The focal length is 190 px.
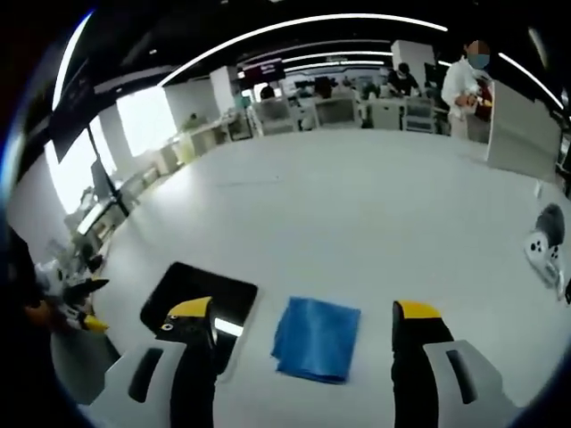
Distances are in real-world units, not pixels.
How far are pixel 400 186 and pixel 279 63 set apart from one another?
2.743 meters

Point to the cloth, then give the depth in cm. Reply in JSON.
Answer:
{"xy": [316, 338], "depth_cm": 18.3}

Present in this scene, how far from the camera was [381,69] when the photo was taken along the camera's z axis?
4.043 meters

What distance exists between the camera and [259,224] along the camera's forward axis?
15.75 inches

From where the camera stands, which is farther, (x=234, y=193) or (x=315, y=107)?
(x=315, y=107)

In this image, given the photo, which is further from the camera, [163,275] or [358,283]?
[163,275]

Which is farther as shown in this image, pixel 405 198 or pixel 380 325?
pixel 405 198

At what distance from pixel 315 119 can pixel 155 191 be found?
156.6 centimetres

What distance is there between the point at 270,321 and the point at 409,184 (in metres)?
0.451

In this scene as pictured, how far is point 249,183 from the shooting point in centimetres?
57.2

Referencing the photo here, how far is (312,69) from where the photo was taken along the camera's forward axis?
15.403 ft

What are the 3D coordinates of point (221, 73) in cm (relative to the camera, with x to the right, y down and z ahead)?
(-234.6, -460.2, 430.1)

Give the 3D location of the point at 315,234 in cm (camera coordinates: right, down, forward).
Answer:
(3.6, 3.0, 34.7)

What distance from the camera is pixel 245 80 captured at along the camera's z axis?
228.7cm

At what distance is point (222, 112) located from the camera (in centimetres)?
501.8

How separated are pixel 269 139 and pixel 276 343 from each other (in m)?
0.997

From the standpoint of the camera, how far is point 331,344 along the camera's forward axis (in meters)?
0.174

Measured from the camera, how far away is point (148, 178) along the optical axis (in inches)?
138.17
